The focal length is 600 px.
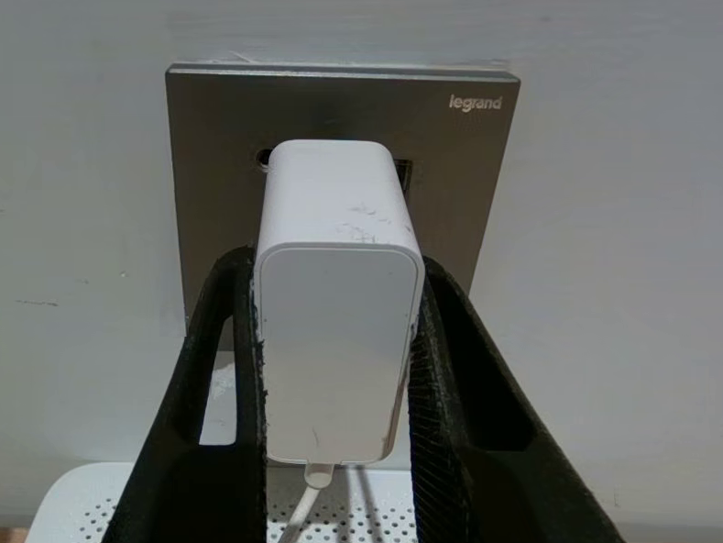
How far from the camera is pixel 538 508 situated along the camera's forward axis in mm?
75

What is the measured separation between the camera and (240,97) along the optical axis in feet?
0.466

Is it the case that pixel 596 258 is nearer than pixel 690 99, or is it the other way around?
pixel 690 99

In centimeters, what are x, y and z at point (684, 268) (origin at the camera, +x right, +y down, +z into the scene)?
(9.6, -0.1, 19.4)

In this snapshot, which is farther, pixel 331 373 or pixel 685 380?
pixel 685 380

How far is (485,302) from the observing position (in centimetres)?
19.3

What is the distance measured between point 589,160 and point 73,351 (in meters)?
0.169

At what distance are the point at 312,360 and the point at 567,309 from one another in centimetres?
11.2

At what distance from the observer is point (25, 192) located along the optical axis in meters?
0.158

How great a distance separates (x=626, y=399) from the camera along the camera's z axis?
0.223 m

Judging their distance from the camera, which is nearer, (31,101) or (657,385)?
(31,101)

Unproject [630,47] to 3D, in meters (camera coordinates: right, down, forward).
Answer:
(0.064, -0.054, 0.157)

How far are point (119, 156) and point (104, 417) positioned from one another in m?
0.104

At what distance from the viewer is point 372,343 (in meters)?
0.114

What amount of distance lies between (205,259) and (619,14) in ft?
0.393

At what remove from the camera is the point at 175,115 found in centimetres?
14.2

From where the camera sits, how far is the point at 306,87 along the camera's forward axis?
143 mm

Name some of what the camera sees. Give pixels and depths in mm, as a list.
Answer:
- adapter [337, 322]: 110 mm
